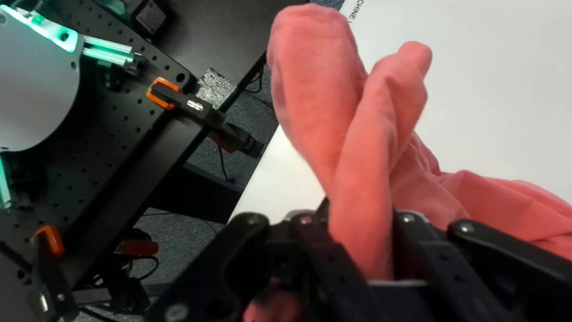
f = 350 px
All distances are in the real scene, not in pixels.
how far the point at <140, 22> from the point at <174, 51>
Around 51 millimetres.

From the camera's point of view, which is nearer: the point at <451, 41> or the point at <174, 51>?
The point at <451, 41>.

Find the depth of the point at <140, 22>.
Around 419 millimetres.

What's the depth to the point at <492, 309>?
Around 75 millimetres.

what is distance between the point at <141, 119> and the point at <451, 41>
Around 338 millimetres.

